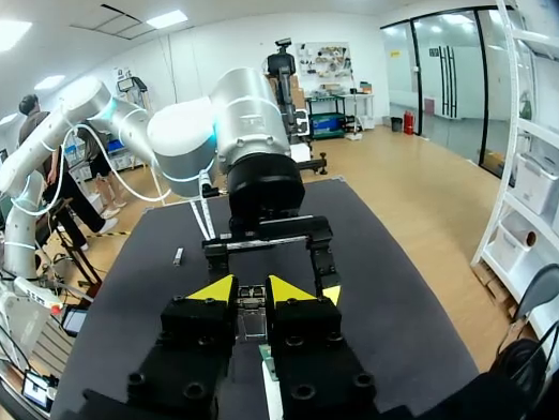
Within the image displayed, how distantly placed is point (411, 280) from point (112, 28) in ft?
13.557

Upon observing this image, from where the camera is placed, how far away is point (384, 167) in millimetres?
2435

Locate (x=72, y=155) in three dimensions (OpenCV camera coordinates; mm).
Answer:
(-3264, -811, 2375)

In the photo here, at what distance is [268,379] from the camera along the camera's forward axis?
0.240 metres

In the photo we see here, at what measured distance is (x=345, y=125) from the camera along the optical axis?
11.727 ft

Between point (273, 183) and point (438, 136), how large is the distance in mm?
3986

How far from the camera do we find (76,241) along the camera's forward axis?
1.602 m

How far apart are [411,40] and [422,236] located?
3.402 meters

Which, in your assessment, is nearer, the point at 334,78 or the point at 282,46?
the point at 282,46

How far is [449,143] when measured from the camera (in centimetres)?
269.4

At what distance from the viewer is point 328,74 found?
132.45 inches

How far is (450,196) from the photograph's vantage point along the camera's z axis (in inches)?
68.86

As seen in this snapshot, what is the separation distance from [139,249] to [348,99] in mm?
4068

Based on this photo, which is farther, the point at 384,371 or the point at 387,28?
the point at 387,28

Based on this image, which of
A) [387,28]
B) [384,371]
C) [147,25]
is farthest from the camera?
[387,28]

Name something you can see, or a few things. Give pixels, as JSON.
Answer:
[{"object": "module", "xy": [252, 324]}]

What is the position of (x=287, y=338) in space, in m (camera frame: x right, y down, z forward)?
(0.004, 0.045, 0.071)

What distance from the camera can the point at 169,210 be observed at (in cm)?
66.9
